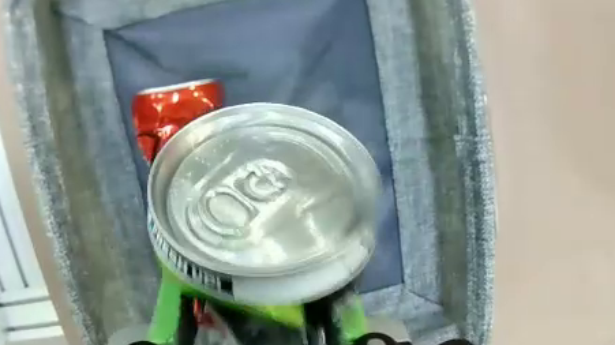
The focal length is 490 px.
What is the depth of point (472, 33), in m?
0.22
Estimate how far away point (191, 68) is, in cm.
29.4
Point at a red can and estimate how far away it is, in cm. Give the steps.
Pixel: (164, 111)
Endpoints: (136, 134), (204, 79)
Span in pixels = sqrt((204 - 136)^2 + (134 - 79)^2) = 87 px
True span ≈ 4.6 cm
Distance from the camera = focal length * true span / span in pixels = 490 * 4.6 / 87 = 25.9 cm
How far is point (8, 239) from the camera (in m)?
0.45
